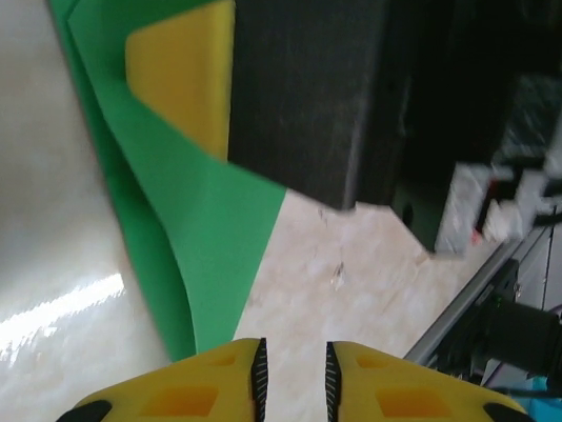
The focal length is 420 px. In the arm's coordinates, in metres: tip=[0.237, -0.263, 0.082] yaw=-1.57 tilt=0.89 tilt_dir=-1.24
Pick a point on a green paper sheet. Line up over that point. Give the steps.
Green paper sheet: at (197, 216)
Spot straight below the gripper: (142, 284)
Offset right in the image: about 0.022 m
Offset up in the image: about 0.019 m
Image right, in the arm's axes = (cos(yaw), sin(yaw)) = (cos(-1.57), sin(-1.57)) = (0.001, -1.000)
Image up, in the arm's axes = (-sin(yaw), cos(yaw)) = (1.000, 0.001)
Move = offset right * image right + offset up * image up = 0.022 * (0.001, -1.000) + 0.019 * (1.000, 0.001) = (0.019, -0.022) m
Target = tip + move = (0.237, -0.263) + (0.019, -0.022) = (0.256, -0.285) m
Distance to move = sqrt(0.019^2 + (-0.022)^2) = 0.029 m
Already lined up (within 0.02 m)? 0.029 >= 0.02, so no
